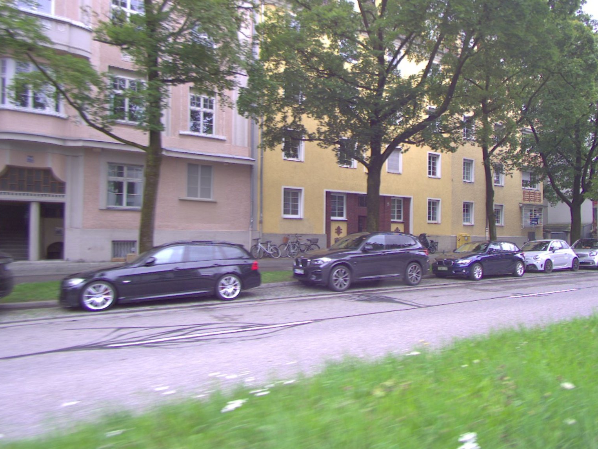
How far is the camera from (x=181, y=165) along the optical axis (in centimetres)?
1854

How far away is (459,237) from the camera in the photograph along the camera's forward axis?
27190 millimetres

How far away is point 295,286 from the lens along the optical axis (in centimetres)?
1147

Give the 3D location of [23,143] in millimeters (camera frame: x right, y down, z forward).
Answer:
(-10942, -3109, 15818)

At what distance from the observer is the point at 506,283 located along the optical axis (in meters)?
11.9

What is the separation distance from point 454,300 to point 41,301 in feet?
31.6

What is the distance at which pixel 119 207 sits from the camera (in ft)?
56.9

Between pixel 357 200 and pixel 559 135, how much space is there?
1237 centimetres

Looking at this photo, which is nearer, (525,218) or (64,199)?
(64,199)

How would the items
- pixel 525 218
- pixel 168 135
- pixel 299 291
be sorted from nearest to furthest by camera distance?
pixel 299 291, pixel 168 135, pixel 525 218

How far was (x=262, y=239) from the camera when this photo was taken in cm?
2044

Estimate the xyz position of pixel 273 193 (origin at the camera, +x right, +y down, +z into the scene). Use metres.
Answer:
(-1.32, -1.62, 20.84)

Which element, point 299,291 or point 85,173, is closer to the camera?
point 299,291

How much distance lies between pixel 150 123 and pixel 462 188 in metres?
23.9

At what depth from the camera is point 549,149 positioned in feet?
76.3

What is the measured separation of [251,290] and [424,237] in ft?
57.4

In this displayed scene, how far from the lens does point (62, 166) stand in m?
16.5

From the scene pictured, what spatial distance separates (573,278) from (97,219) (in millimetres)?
18969

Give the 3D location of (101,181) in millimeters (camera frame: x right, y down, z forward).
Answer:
(-8457, -1778, 16959)

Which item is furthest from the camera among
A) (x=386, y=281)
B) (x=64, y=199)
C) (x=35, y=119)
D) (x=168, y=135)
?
(x=168, y=135)

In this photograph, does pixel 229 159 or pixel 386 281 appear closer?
pixel 386 281

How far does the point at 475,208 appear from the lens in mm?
28838

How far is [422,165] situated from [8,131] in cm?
2244
